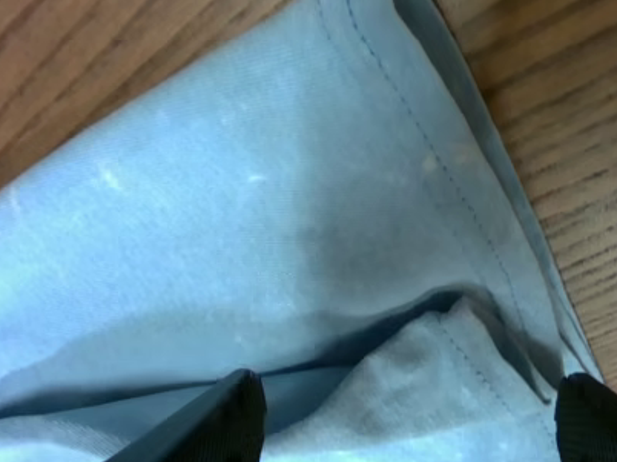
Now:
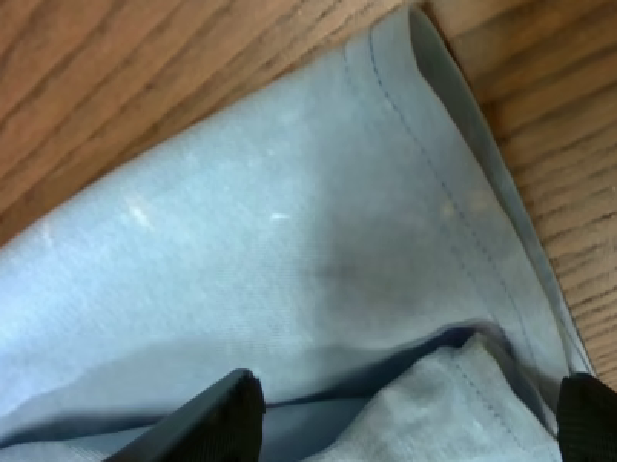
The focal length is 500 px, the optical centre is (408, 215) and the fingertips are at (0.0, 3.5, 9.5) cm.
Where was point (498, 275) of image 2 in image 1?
[484, 235]
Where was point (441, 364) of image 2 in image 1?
[427, 329]
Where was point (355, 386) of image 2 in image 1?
[340, 353]
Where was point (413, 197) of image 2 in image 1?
[394, 151]
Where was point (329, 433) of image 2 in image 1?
[312, 401]
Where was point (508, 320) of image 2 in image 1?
[496, 282]
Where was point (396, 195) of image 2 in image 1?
[377, 150]
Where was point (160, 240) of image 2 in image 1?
[134, 205]
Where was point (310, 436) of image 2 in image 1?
[294, 405]
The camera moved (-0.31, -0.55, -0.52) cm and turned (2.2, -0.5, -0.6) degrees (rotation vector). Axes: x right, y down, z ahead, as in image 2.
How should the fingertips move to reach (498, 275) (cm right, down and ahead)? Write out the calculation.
Match in image 1: (484, 235)
Lens distortion: small
Without the rotation = (484, 235) rotated by (-2.2, 0.5, 0.6) degrees = (488, 255)
Shift in y = 255 − 275 = -20 px
Pixels from centre = 255 − 215 = 40 px
Depth = (focal length × move down − pixels from centre × move ahead) / shift = (500 × (-0.55) − 40 × (-0.52)) / (-20) = (-275 − (-20.8)) / (-20) = -254.2 / (-20) = 12.7 cm
Right of the camera = (x − centre x) × depth / focal length = (498 − 408) × 12.7 / 500 = 2.3 cm
Down from the camera = (y − centre y) × depth / focal length = (275 − 215) × 12.7 / 500 = 1.5 cm
Offset = (right, down, depth) − fingertips = (2.3, 1.5, 12.7) − (0.0, 3.5, 9.5) = (2.3, -2.0, 3.2) cm
Between the fingers? no
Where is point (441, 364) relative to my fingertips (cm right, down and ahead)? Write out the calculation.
Match in image 1: (427, 329)
Lens distortion: small
Without the rotation = (427, 329) rotated by (-2.2, 0.5, 0.6) degrees = (430, 350)
Shift in y = 350 − 364 = -14 px
Pixels from centre = 350 − 215 = 135 px
Depth = (focal length × move down − pixels from centre × move ahead) / shift = (500 × (-0.55) − 135 × (-0.52)) / (-14) = (-275 − (-70.2)) / (-14) = -204.8 / (-14) = 14.6 cm
Right of the camera = (x − centre x) × depth / focal length = (441 − 408) × 14.6 / 500 = 1.0 cm
Down from the camera = (y − centre y) × depth / focal length = (364 − 215) × 14.6 / 500 = 4.4 cm
Offset = (right, down, depth) − fingertips = (1.0, 4.4, 14.6) − (0.0, 3.5, 9.5) = (1.0, 0.9, 5.1) cm
Between the fingers? no
